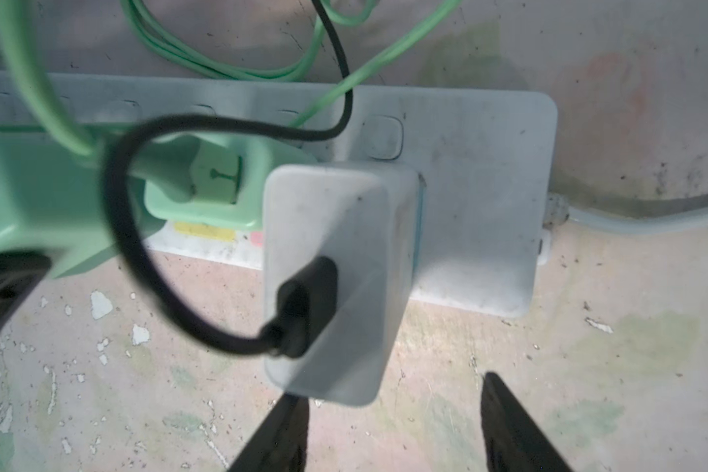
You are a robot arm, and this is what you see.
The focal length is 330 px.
1. Turn this picture upside down. Is the white power strip near (473, 178) then on the right or left of the white charger near (345, 275)?
Left.
2. Switching sharp focus from the white charger near (345, 275) to the white power strip near (473, 178), should the focus distance move farther or nearer?
Farther.
3. If you rotated this photo by 180 degrees, would the white power strip near (473, 178) be the higher of the two, compared with the white charger near (345, 275)?
No.
4. If every pixel's x is replaced by image width minus x, does the white power strip near (473, 178) then sit to the left or right of the white charger near (345, 275)?
Left.
5. Which has less clearance from the photo's top edge, the white power strip near (473, 178) or the white charger near (345, 275)?
The white power strip.
